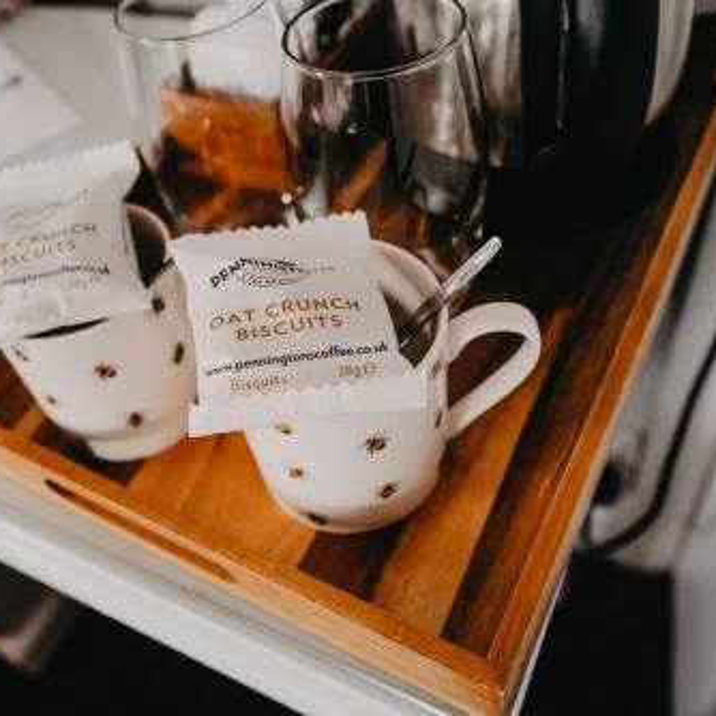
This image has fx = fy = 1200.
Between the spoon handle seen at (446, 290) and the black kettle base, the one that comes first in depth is the spoon handle.
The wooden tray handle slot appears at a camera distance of 0.493 meters.
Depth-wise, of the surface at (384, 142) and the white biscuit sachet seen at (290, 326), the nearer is the white biscuit sachet seen at (290, 326).
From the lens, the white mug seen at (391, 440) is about 0.433 meters away.
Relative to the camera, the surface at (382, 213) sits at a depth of 0.511 meters.
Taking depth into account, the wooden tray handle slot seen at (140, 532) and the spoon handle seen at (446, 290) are 0.164 meters apart.
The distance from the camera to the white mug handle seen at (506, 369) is 0.458 meters.
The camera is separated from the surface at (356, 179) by 0.500 meters.
